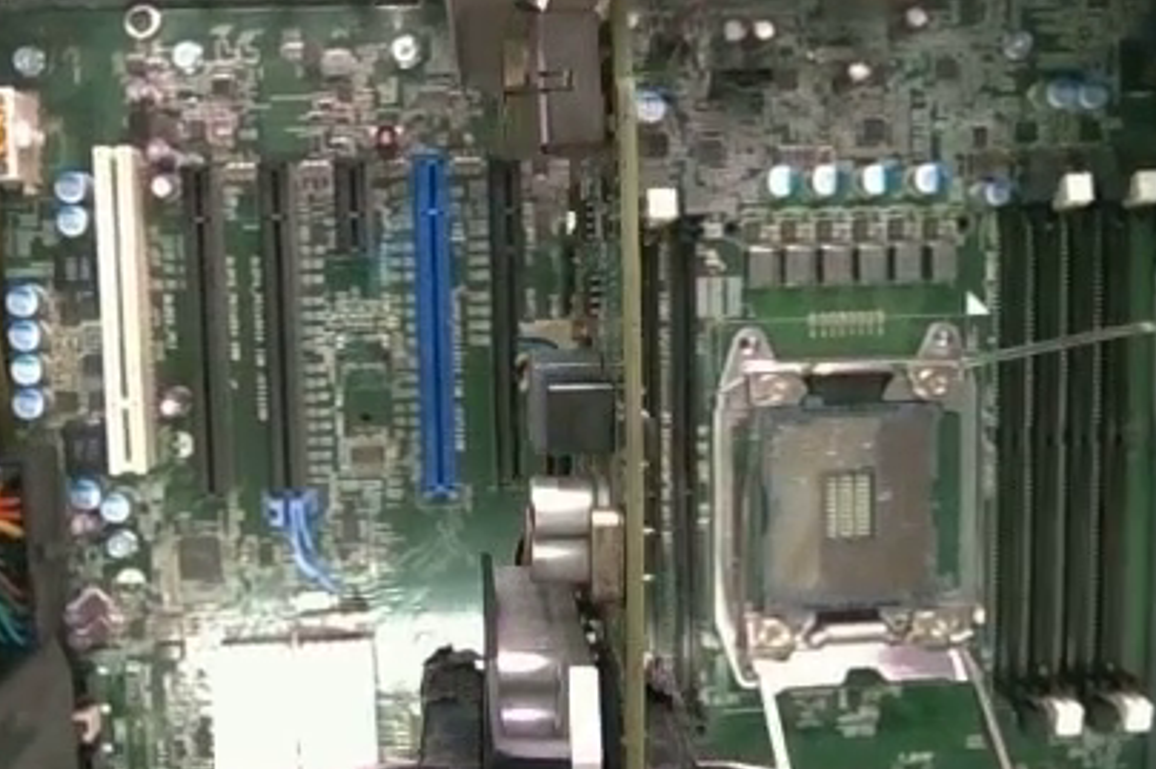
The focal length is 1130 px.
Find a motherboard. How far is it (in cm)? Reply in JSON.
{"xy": [290, 267], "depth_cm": 30.1}
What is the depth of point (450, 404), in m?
0.309
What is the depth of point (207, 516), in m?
0.309
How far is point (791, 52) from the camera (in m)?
0.309
